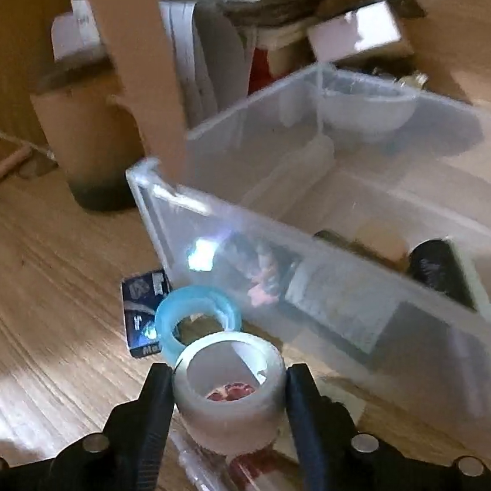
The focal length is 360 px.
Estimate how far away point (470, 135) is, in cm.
16.7
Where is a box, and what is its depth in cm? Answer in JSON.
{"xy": [331, 149], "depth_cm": 24.7}
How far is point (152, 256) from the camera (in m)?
0.224
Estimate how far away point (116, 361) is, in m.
0.177
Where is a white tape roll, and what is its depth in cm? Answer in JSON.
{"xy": [224, 358], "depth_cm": 12.9}
